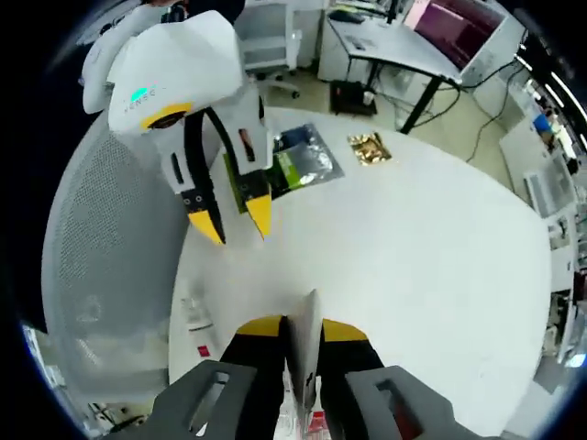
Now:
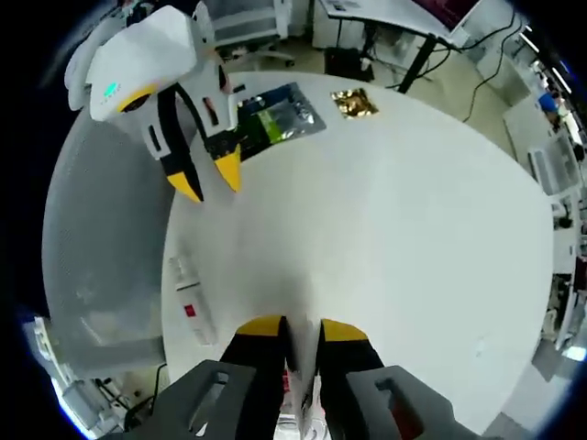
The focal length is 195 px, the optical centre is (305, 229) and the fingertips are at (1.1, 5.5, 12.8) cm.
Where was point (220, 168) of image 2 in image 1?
[251, 210]
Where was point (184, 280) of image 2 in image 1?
[198, 320]
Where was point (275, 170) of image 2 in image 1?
[295, 217]
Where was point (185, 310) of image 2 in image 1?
[198, 350]
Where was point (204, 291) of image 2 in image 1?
[218, 333]
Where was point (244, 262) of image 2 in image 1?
[261, 307]
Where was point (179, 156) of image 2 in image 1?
[203, 192]
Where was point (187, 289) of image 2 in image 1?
[201, 330]
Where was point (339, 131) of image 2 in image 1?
[356, 178]
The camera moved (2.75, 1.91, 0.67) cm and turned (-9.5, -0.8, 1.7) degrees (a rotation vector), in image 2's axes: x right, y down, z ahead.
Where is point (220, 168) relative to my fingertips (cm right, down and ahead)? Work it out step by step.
Match in image 1: (251, 210)
Lens distortion: too large to triangulate
Estimated depth ≈ 15.6 cm
Right of the camera ≈ -7.6 cm
Down from the camera ≈ -5.5 cm
From the fingertips = (right, down, depth) - fingertips = (-7.6, -5.5, 15.6) - (1.1, 5.5, 12.8) = (-8.7, -11.0, 2.8) cm
Would closing now pinch that exact spot? no
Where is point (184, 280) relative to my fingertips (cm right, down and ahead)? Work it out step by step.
Match in image 1: (198, 320)
Lens distortion: too large to triangulate
Estimated depth ≈ 20.1 cm
Right of the camera ≈ -14.9 cm
Down from the camera ≈ 6.3 cm
From the fingertips = (right, down, depth) - fingertips = (-14.9, 6.3, 20.1) - (1.1, 5.5, 12.8) = (-16.0, 0.8, 7.3) cm
Would closing now pinch that exact spot? no
